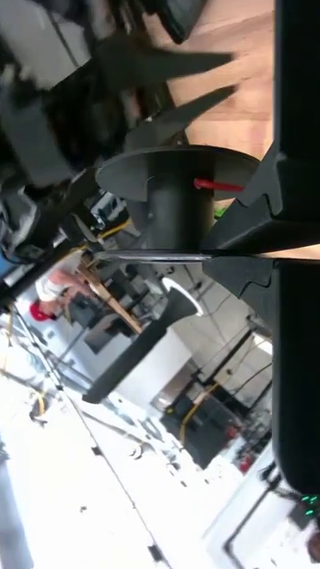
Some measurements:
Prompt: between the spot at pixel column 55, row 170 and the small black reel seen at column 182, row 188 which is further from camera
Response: the spot at pixel column 55, row 170

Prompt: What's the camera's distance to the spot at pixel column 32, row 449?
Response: about 3.5 m

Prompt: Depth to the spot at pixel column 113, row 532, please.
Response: about 3.2 m

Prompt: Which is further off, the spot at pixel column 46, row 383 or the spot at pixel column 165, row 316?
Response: the spot at pixel column 46, row 383

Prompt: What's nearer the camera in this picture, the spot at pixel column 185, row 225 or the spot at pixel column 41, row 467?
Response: the spot at pixel column 185, row 225

